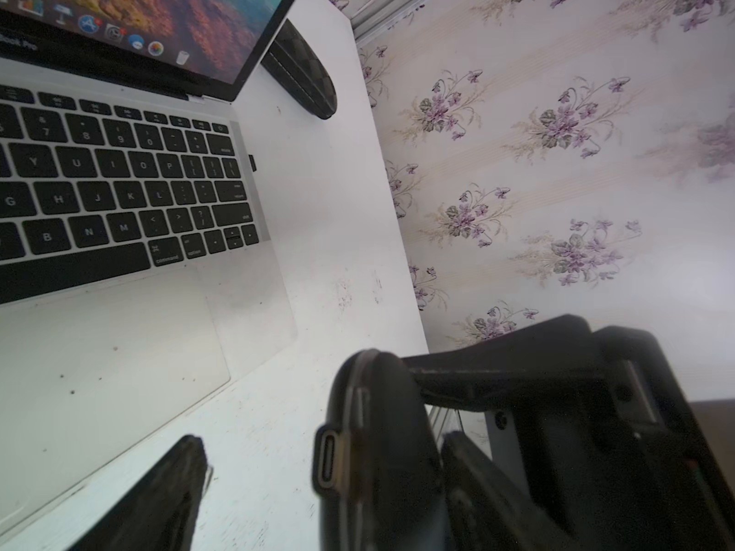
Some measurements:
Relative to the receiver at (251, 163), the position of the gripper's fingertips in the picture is lower.
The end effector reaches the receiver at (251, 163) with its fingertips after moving 70 mm to the left, 41 mm up and 246 mm forward.
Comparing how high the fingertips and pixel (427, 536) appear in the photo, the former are higher.
